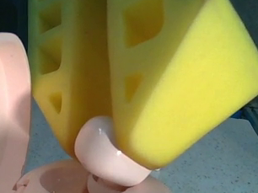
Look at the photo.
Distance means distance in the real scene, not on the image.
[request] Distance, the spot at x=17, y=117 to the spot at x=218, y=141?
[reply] ~50.3 centimeters
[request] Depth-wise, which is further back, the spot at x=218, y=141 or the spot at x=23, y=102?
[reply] The spot at x=218, y=141
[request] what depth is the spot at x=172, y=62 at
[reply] ~6.6 centimeters
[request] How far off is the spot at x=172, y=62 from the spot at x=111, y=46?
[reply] ~1.7 centimeters
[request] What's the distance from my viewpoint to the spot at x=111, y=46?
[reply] ~7.6 centimeters
